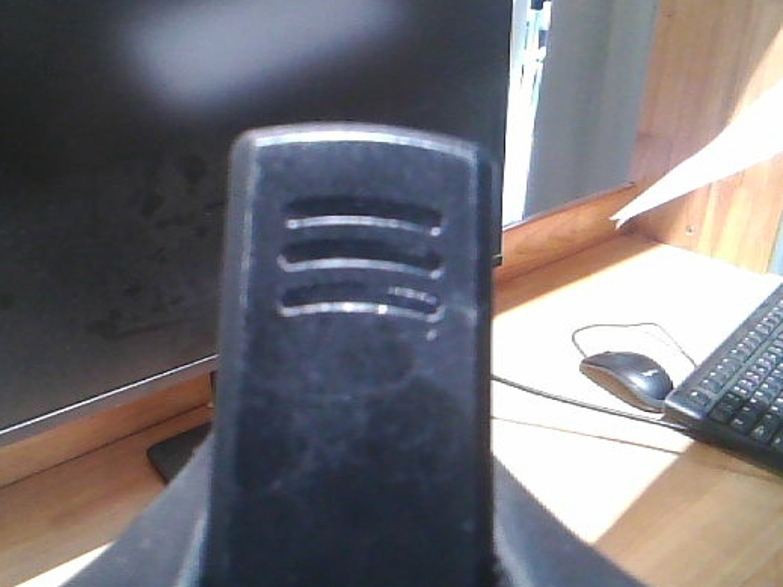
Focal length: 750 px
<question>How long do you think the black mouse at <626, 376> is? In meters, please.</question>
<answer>Along its longest axis, the black mouse at <626, 376> measures 0.091 meters.</answer>
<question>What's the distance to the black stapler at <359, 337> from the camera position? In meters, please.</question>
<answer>The z-distance from the camera to the black stapler at <359, 337> is 0.080 meters.</answer>
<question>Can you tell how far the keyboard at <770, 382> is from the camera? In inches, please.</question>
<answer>The distance between the lens and the keyboard at <770, 382> is 30.4 inches.</answer>
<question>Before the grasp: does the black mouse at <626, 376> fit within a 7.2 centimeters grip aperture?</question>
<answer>Yes.</answer>
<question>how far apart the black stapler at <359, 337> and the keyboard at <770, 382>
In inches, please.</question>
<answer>From the black stapler at <359, 337> to the keyboard at <770, 382> it is 32.5 inches.</answer>
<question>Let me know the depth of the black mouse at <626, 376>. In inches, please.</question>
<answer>The range from the camera to the black mouse at <626, 376> is 31.6 inches.</answer>
